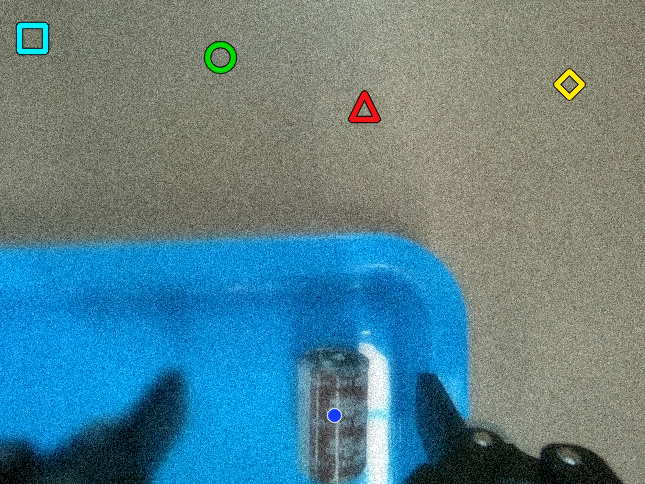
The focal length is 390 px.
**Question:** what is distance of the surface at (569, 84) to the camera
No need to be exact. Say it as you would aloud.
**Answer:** seven inches

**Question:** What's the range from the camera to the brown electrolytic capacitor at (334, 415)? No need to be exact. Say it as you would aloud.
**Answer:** six inches

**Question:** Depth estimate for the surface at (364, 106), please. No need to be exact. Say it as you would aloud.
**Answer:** seven inches

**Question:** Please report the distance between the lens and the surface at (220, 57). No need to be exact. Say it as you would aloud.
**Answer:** seven inches

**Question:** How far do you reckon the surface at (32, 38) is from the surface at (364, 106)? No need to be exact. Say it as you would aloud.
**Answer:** six inches

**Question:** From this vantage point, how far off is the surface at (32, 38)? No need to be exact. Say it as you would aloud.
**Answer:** six inches

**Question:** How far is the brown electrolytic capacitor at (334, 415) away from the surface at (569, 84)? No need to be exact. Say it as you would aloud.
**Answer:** seven inches

